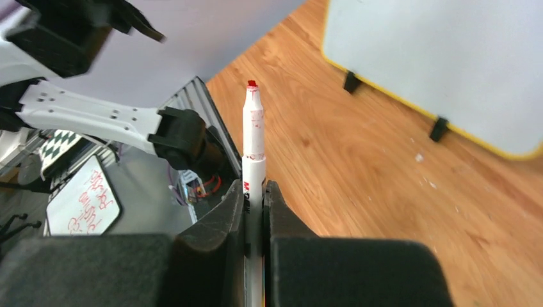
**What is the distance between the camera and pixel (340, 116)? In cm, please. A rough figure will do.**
Close to 46 cm.

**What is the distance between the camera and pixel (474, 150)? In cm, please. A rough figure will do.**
It's roughly 34 cm from the lens.

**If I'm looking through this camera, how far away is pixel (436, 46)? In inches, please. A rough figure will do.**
Close to 13 in.

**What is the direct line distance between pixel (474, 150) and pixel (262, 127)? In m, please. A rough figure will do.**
I'd say 0.35 m.

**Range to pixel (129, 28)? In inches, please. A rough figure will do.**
The depth is 10 in.

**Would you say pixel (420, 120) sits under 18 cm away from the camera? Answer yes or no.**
no

